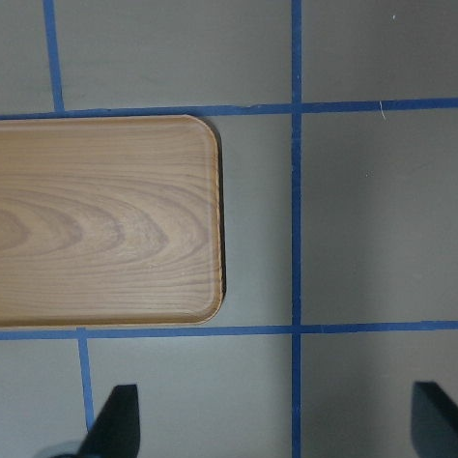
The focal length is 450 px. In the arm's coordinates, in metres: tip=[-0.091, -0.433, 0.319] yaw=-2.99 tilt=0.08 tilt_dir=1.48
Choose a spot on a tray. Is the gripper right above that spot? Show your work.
Tray: at (68, 221)
Going straight down, the gripper lands at: (254, 231)
Gap right in the image ≈ -0.201 m
Gap up in the image ≈ 0.013 m
Image right, in the arm's axes = (cos(yaw), sin(yaw)) = (cos(-2.99), sin(-2.99)) = (-0.989, -0.151)
Image up, in the arm's axes = (-sin(yaw), cos(yaw)) = (0.151, -0.989)
Move = gap right · image right + gap up · image up = -0.201 · (-0.989, -0.151) + 0.013 · (0.151, -0.989) = (0.201, 0.017) m
Target = tip + move = (-0.091, -0.433) + (0.201, 0.017) = (0.110, -0.416) m
Length of the move = √(0.201² + 0.017²) = 0.202 m
Lined up (within 0.02 m)? 0.202 ≥ 0.02, so no
